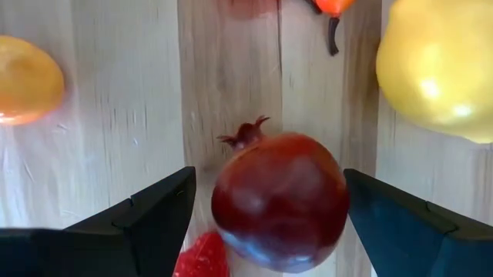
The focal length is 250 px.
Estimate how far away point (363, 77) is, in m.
0.111
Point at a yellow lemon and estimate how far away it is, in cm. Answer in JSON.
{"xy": [439, 65], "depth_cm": 7.7}
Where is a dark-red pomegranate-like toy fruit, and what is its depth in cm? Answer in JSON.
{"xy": [279, 201], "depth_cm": 7.3}
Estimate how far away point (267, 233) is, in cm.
7.3
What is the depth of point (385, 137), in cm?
11.4
